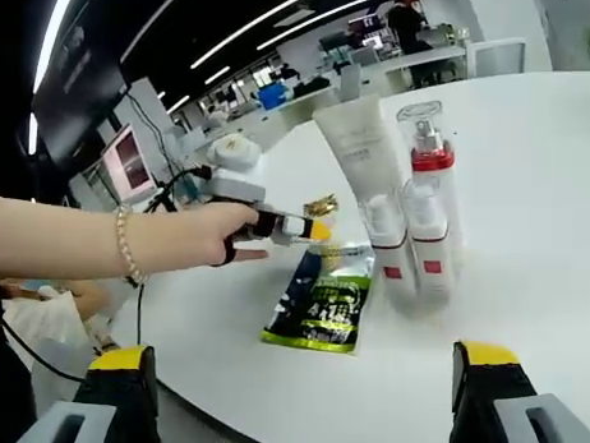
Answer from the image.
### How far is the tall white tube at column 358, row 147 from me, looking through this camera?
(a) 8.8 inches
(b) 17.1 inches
(a)

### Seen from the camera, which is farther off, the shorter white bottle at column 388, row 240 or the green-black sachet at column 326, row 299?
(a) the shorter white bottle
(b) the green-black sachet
(b)

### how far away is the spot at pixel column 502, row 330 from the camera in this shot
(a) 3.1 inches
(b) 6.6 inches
(b)

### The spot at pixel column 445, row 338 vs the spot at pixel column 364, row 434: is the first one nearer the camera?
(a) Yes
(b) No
(b)

